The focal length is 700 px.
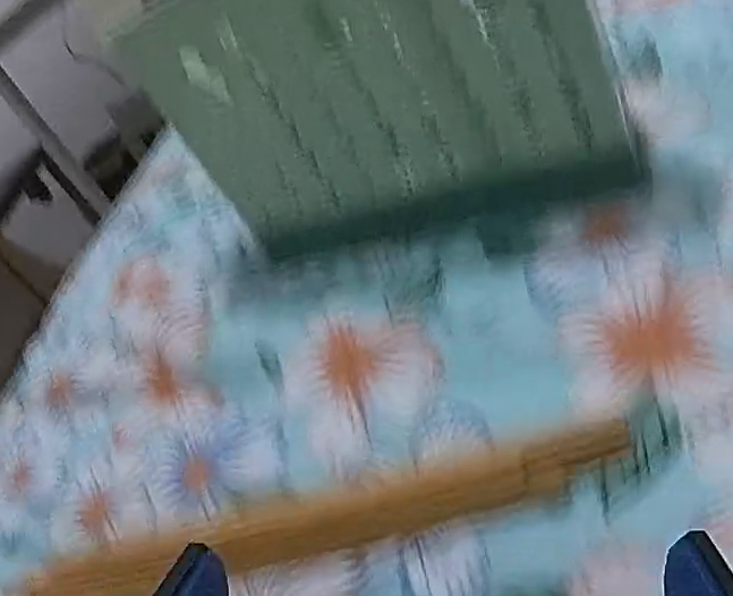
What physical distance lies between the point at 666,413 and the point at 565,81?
125 mm

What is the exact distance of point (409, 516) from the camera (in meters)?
0.183

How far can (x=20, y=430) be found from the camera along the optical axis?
317 mm

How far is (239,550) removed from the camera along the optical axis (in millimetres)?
202

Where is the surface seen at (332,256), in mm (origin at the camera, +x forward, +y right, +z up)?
(303, -15, 18)

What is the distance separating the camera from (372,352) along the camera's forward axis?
23.6 centimetres

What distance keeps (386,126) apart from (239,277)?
0.333 feet

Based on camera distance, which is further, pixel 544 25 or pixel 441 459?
pixel 544 25

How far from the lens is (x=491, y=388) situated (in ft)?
0.673

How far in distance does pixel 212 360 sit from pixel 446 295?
10.1 cm

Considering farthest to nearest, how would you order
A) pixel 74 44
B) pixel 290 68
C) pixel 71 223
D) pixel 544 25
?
pixel 71 223 > pixel 74 44 > pixel 290 68 > pixel 544 25

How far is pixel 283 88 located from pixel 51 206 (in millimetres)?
2015

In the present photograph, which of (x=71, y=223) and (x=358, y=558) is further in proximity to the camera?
(x=71, y=223)

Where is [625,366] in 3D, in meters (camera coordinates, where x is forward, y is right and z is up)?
(0.186, 0.073, -0.019)

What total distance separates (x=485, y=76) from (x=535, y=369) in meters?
0.109

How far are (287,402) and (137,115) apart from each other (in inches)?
55.38

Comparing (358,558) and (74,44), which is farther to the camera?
(74,44)

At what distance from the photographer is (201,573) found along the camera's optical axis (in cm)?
10.1

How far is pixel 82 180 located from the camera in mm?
1511

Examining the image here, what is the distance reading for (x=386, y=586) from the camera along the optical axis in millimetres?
172

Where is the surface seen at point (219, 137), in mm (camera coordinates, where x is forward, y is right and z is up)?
(289, -63, 69)

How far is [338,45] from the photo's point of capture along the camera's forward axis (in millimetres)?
244

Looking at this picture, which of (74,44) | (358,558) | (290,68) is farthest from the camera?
(74,44)
